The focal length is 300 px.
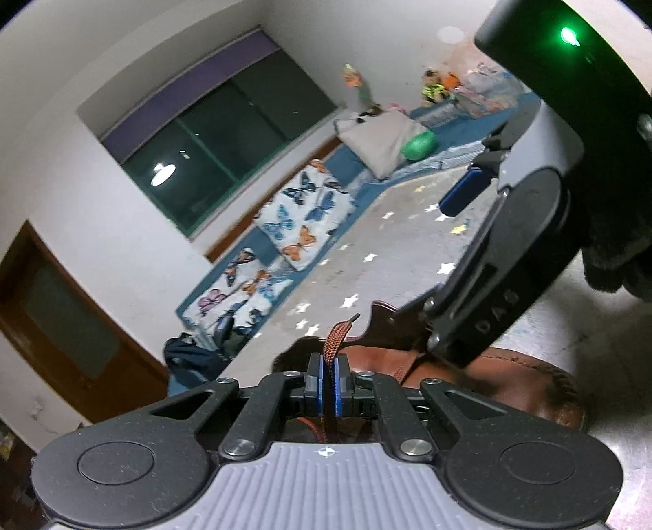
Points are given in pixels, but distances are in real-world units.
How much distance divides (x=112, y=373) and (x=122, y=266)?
89.8cm

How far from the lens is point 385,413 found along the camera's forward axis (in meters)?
0.074

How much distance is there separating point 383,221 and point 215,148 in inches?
95.42

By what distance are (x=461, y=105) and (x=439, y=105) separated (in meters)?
0.211

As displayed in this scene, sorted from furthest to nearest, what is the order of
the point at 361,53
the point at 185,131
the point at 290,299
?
the point at 185,131 > the point at 361,53 > the point at 290,299

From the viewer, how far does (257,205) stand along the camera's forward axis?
2.437 metres

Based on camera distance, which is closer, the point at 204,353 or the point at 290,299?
the point at 290,299

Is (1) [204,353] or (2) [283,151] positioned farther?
(2) [283,151]

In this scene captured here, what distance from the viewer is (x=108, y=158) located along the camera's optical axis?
1.508 m

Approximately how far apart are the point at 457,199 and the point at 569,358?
0.143m

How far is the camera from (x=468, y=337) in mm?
103

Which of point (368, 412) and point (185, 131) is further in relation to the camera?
point (185, 131)

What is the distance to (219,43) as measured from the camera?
2074 mm

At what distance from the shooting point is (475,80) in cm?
125.6

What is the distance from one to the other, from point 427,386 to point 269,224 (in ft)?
5.961

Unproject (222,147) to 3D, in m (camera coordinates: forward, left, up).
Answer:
(2.415, 0.946, 1.260)

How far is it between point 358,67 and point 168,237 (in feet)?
6.710

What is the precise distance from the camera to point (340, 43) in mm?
1917

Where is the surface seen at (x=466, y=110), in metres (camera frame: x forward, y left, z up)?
(1.537, -0.886, 1.123)

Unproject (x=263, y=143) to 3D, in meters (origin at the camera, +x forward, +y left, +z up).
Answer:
(2.557, 0.599, 1.338)

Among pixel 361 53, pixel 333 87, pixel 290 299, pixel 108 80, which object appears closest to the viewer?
pixel 290 299

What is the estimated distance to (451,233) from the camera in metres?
0.365

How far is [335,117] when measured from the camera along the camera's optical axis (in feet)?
8.787
